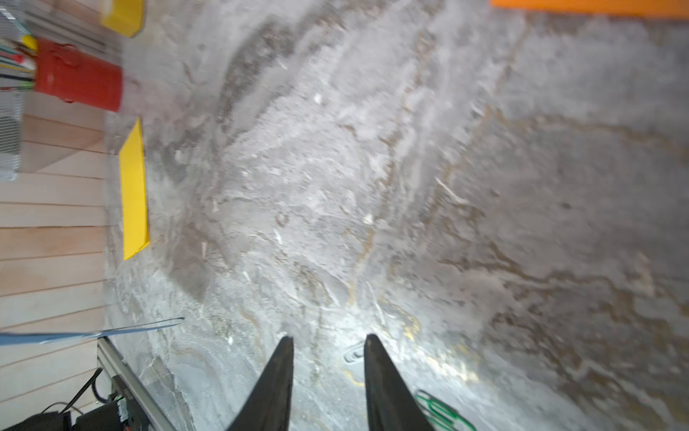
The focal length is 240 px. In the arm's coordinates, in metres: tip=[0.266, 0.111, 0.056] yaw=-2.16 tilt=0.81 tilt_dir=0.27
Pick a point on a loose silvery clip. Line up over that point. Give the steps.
Loose silvery clip: pixel (353, 353)
Going straight down, the gripper lands at: (387, 312)
Offset right in the image ≈ -0.022 m
Offset up in the image ≈ -0.029 m
Image right, in the arm's axes = (cos(yaw), sin(yaw)) = (cos(-2.16), sin(-2.16)) = (-0.556, -0.831)
Image up, in the arm's axes = (-sin(yaw), cos(yaw)) = (0.831, -0.556)
Move = offset right × image right + offset up × image up = -0.022 × (-0.556, -0.831) + (-0.029) × (0.831, -0.556) = (-0.012, 0.034) m
New position = tip + move = (0.266, 0.111) + (-0.012, 0.034) = (0.254, 0.145) m
Distance to move = √((-0.012)² + 0.034²) = 0.036 m
Already lined up (within 0.02 m)? 0.036 ≥ 0.02, so no
